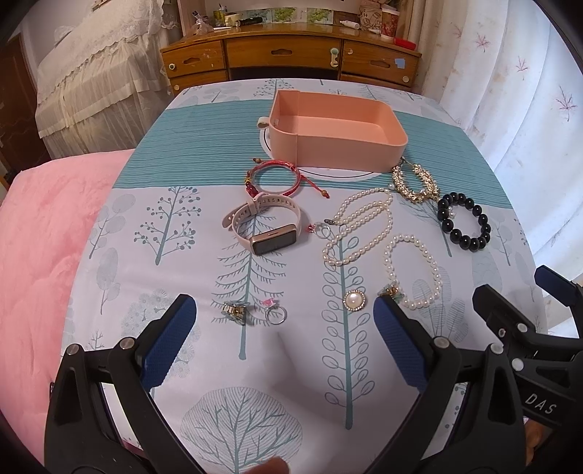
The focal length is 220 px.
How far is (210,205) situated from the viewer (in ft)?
0.788

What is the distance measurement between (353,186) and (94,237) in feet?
1.131

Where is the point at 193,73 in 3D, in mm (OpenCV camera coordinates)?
(-443, -746, 812)

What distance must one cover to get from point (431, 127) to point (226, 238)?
1.397ft

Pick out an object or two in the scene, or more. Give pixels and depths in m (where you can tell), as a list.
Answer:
- table (153,204): 0.246 m
- pink tray (338,134)

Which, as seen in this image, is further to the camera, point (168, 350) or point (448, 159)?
point (448, 159)

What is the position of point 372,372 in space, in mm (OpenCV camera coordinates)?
(71, 119, 147)

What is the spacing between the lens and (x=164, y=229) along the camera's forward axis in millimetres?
225

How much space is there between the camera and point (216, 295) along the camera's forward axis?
187 mm

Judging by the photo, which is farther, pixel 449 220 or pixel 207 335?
pixel 449 220

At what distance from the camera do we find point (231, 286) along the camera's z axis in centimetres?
19.1

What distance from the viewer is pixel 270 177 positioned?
26.1cm

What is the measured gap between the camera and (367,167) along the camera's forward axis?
10.21 inches

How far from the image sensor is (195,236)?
8.63 inches

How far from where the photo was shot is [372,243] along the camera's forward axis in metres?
0.208

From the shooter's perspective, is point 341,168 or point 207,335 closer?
point 207,335

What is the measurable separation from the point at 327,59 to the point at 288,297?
0.954 m

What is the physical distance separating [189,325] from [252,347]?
0.083 metres
